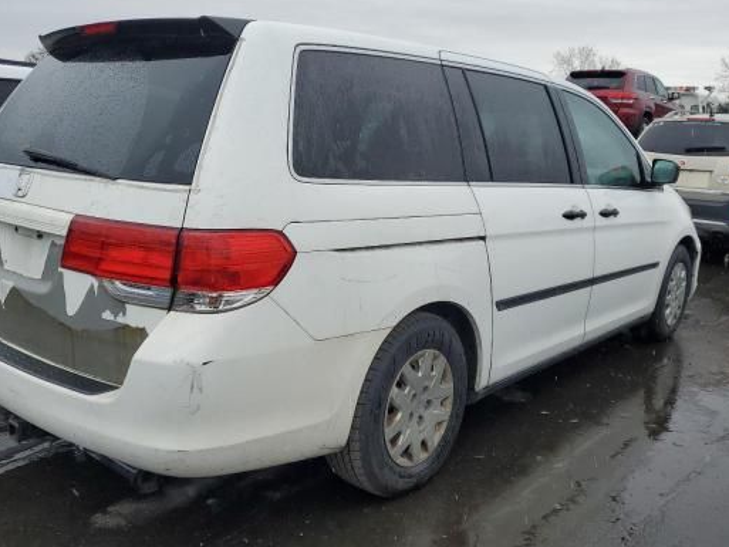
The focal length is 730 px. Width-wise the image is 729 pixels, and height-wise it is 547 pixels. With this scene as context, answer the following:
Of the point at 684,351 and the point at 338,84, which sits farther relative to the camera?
the point at 684,351

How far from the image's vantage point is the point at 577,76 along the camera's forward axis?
16333 millimetres

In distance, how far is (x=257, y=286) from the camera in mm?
2237

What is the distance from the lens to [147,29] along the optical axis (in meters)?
2.55

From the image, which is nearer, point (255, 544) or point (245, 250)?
point (245, 250)

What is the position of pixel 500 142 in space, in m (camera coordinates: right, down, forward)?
(0.64, -0.62, 3.43)

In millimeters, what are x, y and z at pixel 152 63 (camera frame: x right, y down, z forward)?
(-748, -743, 2526)

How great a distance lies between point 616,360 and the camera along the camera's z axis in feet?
16.4

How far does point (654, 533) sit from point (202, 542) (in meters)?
1.71

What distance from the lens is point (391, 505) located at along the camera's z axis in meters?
2.96

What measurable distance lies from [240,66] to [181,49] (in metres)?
0.29

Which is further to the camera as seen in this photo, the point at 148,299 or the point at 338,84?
the point at 338,84

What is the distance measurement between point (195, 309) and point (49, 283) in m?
0.62

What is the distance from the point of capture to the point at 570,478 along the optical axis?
3293 millimetres

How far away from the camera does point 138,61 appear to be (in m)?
2.57

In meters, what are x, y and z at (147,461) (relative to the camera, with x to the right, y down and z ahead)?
(-0.67, 0.58, 2.23)

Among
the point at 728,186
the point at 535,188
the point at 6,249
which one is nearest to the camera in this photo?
the point at 6,249

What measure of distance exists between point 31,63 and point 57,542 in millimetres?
5108

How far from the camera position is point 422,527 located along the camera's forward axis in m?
2.82

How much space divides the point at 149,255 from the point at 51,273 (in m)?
0.47

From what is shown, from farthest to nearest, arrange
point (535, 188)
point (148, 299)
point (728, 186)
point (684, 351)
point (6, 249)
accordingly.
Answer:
point (728, 186)
point (684, 351)
point (535, 188)
point (6, 249)
point (148, 299)

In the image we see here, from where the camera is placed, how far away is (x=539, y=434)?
3747mm

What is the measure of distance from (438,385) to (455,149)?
1.00m
